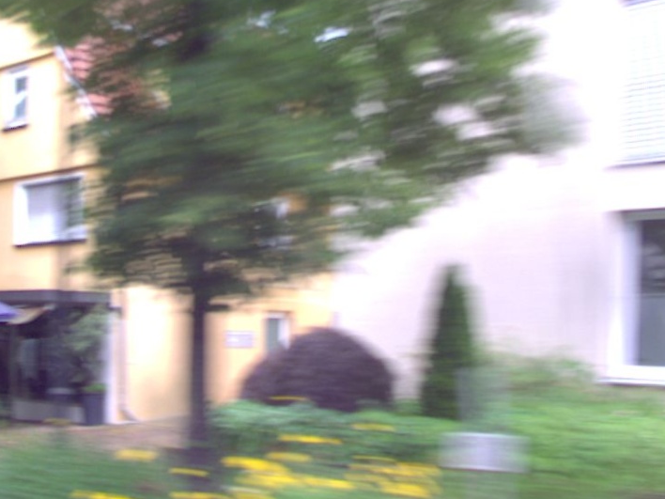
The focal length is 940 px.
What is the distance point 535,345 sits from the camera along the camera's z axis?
12912 mm

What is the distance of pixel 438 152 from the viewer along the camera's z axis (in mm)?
9186

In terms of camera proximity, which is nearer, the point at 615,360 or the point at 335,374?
the point at 335,374

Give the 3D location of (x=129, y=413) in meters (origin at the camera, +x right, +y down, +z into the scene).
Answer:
(-4.04, 3.13, 18.06)

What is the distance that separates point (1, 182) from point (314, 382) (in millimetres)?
12529

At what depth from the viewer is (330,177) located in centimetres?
600

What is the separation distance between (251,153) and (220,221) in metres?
1.08

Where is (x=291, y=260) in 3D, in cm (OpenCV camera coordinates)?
(-27, 8, 607)

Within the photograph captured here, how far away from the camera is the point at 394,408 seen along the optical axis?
430 inches

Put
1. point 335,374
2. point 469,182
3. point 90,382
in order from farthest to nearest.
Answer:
point 90,382
point 335,374
point 469,182

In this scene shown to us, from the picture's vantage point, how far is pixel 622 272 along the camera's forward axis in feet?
41.1

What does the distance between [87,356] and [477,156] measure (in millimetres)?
10370

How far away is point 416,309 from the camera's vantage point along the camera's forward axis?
14.0 meters

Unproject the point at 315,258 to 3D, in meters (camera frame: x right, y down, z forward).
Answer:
(-0.12, 0.06, 6.23)

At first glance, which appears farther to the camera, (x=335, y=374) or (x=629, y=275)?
(x=629, y=275)

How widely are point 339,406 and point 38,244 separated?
36.5 ft

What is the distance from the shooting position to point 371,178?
7693 mm

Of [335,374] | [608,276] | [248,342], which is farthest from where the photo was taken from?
[248,342]

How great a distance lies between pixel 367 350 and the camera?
36.7 feet

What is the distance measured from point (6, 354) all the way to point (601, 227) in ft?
49.5

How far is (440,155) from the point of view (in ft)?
30.4

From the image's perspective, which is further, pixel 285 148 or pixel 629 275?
pixel 629 275

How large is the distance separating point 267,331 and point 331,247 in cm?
1582
